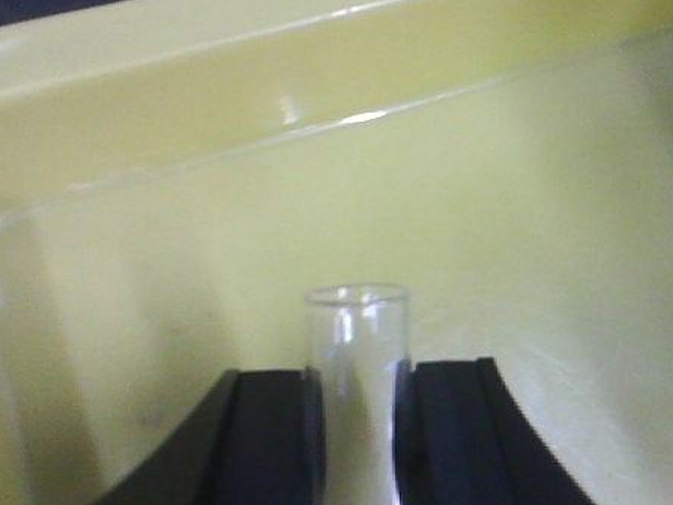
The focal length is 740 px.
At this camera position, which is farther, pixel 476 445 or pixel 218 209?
pixel 218 209

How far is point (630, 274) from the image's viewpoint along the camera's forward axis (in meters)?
0.19

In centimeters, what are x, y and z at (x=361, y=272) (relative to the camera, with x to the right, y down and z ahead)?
(0.6, 0.5, 18.0)

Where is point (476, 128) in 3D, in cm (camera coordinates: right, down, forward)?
(3.7, -3.3, 19.5)

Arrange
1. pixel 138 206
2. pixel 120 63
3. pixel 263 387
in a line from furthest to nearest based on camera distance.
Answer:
pixel 138 206 → pixel 120 63 → pixel 263 387

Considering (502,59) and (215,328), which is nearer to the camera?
(215,328)

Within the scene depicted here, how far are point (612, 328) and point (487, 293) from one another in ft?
0.11

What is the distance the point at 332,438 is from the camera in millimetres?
121

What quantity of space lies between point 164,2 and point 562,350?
12.3 cm

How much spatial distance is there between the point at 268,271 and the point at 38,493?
0.215 feet

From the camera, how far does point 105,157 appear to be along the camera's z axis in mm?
170

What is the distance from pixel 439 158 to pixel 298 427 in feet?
0.36

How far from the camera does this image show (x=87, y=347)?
16.5 centimetres

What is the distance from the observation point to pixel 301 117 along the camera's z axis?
184 mm

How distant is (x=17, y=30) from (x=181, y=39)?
1.25 inches

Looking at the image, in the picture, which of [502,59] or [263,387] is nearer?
[263,387]

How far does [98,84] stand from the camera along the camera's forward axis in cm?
15.2

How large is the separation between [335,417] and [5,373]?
78 mm

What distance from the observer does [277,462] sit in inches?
3.56

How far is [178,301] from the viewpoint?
6.72 inches

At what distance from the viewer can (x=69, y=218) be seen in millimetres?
171

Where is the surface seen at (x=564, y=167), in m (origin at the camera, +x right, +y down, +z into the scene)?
(0.061, -0.023, 0.196)

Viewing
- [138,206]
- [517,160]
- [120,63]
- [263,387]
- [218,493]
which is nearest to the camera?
[218,493]
